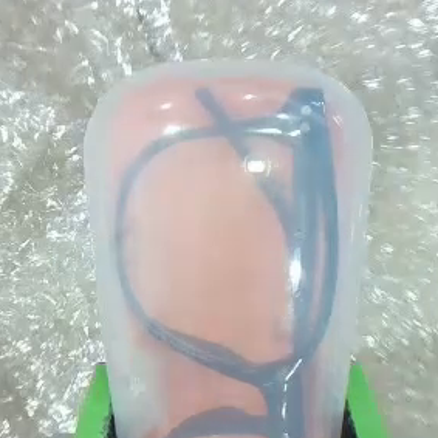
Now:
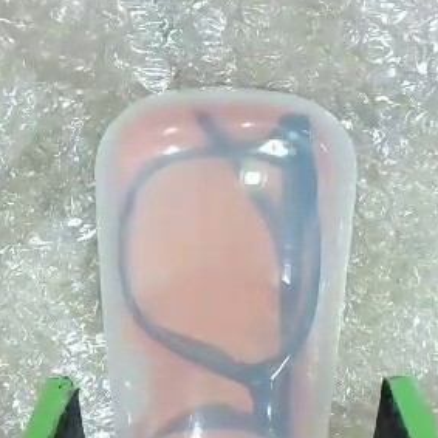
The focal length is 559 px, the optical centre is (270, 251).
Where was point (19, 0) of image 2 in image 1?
[25, 26]
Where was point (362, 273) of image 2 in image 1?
hidden
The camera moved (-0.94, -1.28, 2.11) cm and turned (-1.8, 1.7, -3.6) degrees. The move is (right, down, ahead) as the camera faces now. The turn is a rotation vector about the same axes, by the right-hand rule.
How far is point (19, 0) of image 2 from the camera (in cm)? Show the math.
In image 1: (25, 26)
Lens distortion: too large to triangulate
Depth: about 12.8 cm
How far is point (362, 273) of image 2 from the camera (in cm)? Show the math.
In image 1: hidden, so can't triangulate
Depth: about 16.4 cm
